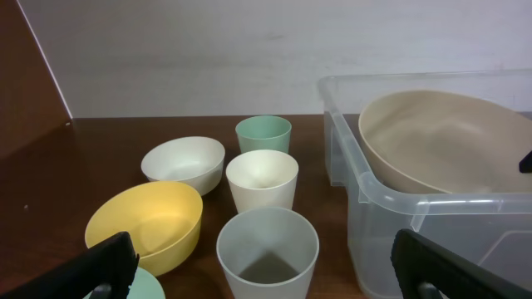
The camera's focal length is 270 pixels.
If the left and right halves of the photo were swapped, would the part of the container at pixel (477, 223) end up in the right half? no
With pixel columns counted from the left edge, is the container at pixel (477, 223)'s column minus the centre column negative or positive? positive
